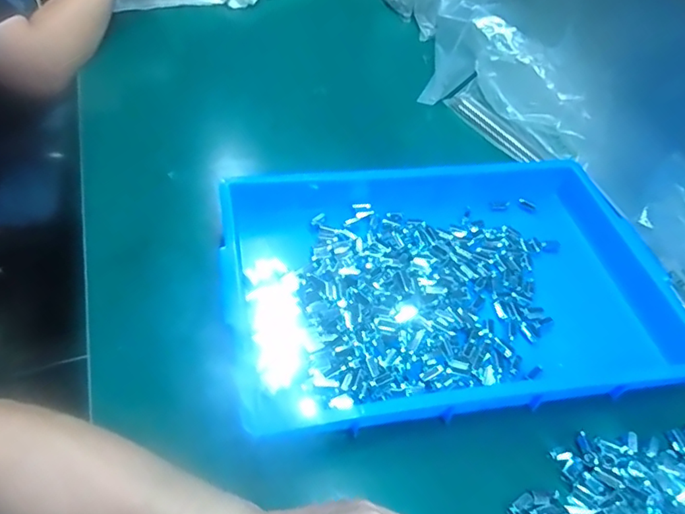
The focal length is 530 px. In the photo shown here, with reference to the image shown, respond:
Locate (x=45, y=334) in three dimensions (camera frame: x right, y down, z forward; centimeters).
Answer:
(-61.9, 16.2, 106.4)

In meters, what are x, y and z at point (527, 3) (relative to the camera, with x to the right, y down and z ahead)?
(0.242, -0.332, 0.725)

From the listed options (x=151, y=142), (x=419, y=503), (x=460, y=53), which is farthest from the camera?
(x=460, y=53)

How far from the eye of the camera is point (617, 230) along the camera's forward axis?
1.924ft

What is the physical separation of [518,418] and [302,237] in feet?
0.901

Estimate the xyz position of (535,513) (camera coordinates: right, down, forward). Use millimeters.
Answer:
(147, 196, 397)

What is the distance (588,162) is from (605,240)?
110 millimetres

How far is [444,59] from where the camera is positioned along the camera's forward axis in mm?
780

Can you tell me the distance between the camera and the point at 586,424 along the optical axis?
17.94 inches

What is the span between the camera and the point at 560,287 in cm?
55.0

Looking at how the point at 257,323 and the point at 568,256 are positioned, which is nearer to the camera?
the point at 257,323

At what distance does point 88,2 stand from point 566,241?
28.01 inches

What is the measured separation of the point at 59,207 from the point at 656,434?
93.7cm

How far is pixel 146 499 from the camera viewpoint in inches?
12.48

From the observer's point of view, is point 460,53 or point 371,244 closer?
point 371,244

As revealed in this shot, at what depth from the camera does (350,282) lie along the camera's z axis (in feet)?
1.672

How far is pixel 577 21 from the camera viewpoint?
64.2 cm

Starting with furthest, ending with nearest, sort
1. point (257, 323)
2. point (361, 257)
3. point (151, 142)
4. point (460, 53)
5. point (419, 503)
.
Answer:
point (460, 53), point (151, 142), point (361, 257), point (257, 323), point (419, 503)

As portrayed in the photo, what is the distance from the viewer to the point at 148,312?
0.505 meters

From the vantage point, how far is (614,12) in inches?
23.94

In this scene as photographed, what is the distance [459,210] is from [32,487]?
1.595 ft

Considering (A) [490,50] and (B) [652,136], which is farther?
(A) [490,50]

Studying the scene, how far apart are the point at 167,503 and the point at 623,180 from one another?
56.7cm
